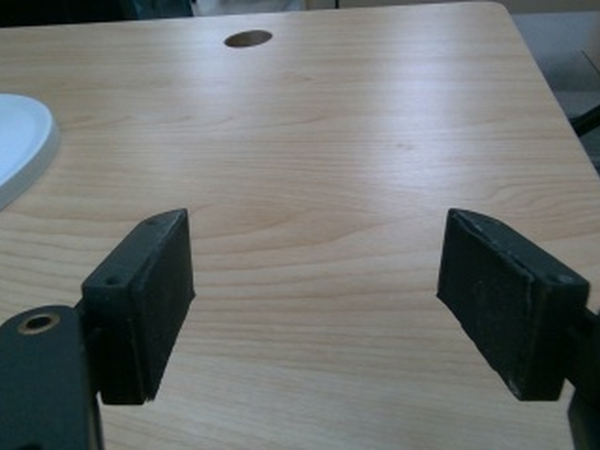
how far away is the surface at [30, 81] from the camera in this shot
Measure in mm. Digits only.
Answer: 385
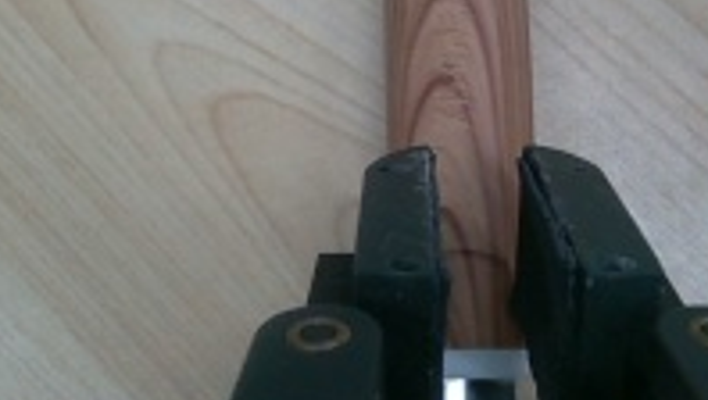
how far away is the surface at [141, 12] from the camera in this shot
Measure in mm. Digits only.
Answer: 145
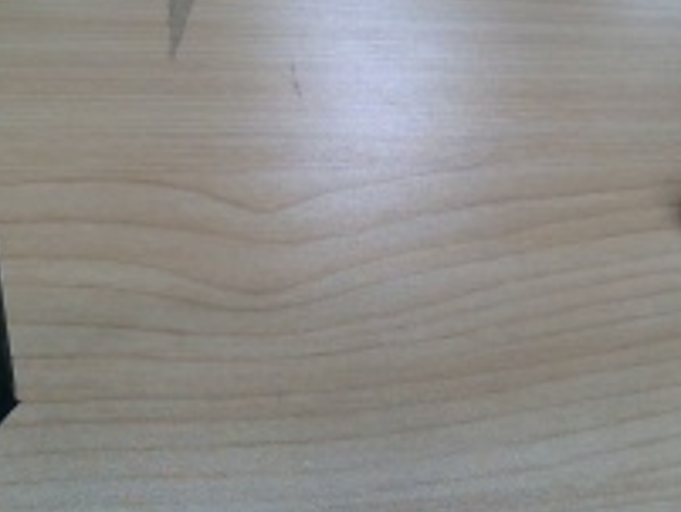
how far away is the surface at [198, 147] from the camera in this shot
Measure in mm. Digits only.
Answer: 184
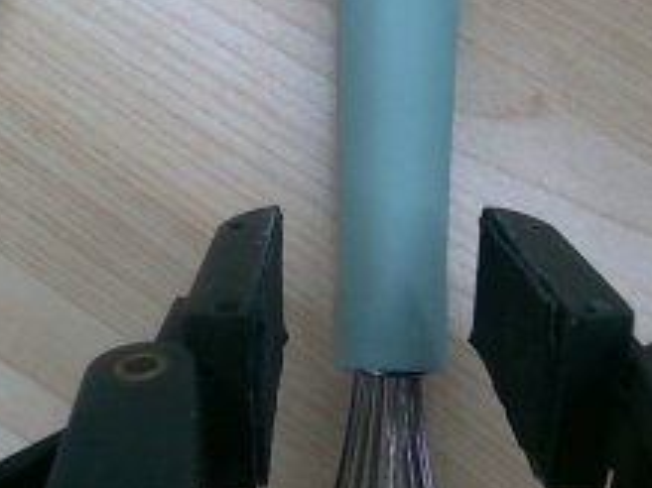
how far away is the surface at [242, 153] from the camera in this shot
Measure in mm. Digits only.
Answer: 144
